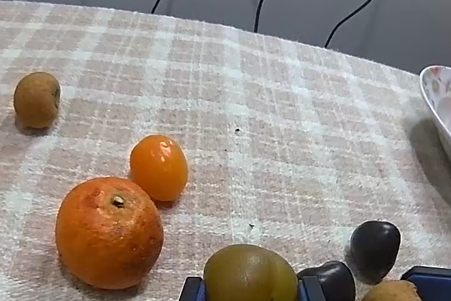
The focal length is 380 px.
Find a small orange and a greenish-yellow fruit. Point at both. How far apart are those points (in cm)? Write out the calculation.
Small orange: at (109, 229), depth ≈ 11.0 cm
Greenish-yellow fruit: at (251, 286), depth ≈ 10.9 cm
Offset in the image plane ≈ 4.6 cm
Depth offset = 11.0 − 10.9 = 0.1 cm
Distance = √(offset in the image plane² + depth offset²) = √(4.6² + 0.1²) = 4.6 cm
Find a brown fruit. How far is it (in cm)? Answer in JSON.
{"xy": [36, 95], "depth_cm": 15.1}
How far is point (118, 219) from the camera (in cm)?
11.3
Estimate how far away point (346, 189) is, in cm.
19.8
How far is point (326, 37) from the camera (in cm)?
49.5
